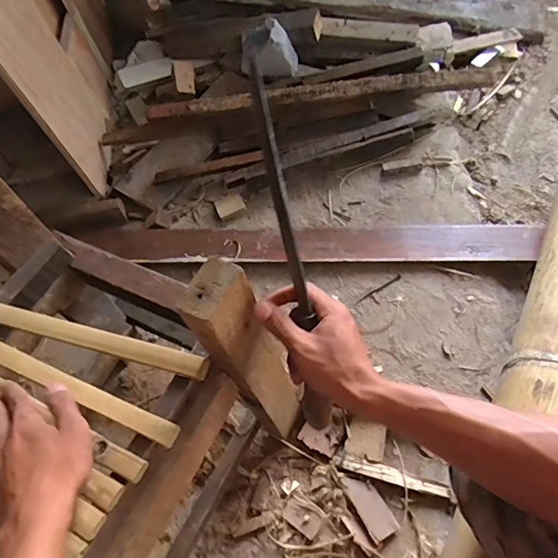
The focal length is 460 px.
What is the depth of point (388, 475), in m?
0.663
